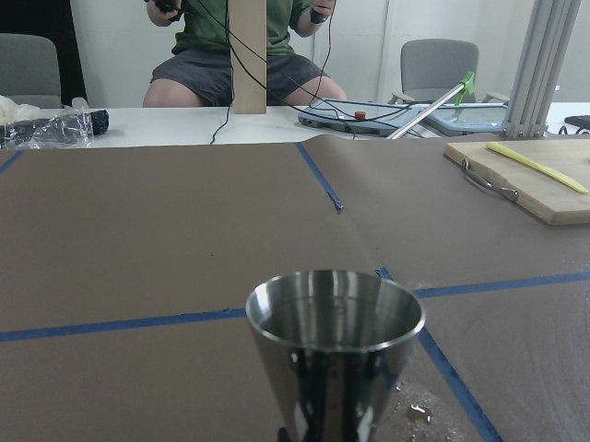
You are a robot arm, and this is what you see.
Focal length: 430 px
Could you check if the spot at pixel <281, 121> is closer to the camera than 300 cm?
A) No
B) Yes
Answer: B
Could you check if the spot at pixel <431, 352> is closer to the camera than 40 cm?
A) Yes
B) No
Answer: A
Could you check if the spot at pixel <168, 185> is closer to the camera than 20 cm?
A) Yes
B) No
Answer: B
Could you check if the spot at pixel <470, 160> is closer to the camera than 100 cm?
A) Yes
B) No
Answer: A
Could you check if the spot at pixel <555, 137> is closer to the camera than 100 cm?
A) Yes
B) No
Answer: A
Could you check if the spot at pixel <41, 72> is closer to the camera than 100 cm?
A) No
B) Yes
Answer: A
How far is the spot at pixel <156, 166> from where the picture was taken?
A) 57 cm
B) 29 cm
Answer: A
